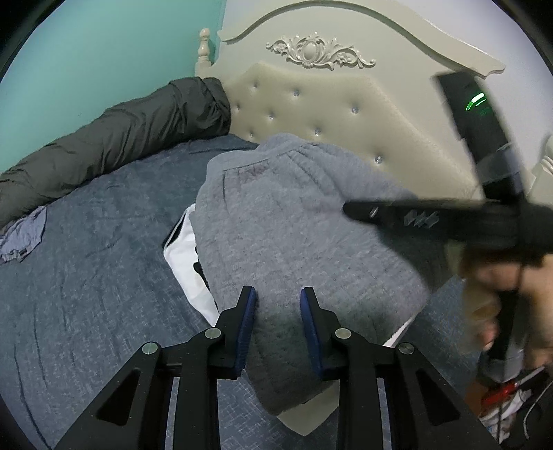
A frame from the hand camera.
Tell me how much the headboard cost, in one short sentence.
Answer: The photo can't tell me what the headboard cost.
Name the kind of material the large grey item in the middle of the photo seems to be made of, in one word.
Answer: Fabric
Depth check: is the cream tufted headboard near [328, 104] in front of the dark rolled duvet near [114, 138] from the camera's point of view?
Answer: yep
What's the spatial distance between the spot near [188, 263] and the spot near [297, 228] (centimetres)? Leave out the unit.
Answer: 18.8
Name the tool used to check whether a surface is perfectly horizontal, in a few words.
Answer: A spirit level
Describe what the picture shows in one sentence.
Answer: A black gripper is in front of a bunched grey cloth item above a bed with a dark cover and a cream tufted headboard, while a hand holds a black device at the right.
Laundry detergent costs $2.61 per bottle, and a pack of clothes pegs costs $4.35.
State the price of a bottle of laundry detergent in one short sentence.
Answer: A bottle of laundry detergent costs $2.61.
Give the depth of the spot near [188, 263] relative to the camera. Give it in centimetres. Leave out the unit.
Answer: 28.3
